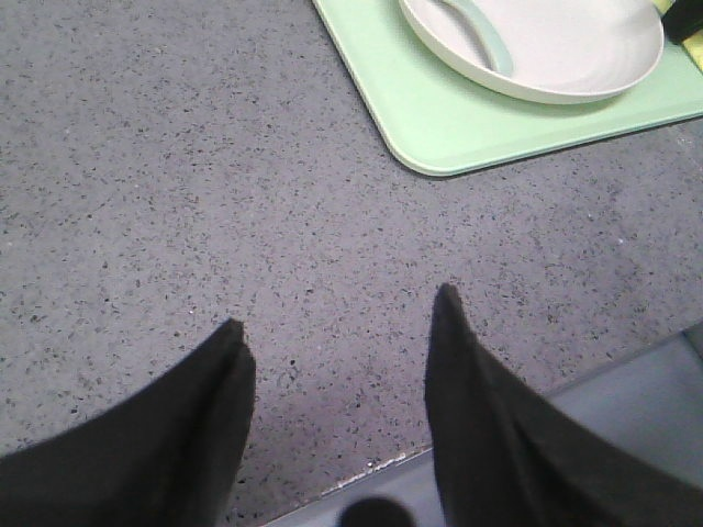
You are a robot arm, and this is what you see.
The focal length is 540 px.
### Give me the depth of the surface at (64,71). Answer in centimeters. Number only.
34.6

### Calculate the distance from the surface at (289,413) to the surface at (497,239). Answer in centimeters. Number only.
16.6

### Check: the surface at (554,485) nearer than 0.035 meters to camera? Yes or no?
No

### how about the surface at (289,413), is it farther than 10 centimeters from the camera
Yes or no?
Yes

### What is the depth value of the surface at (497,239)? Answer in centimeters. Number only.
34.0

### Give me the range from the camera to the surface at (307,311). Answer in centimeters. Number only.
29.3

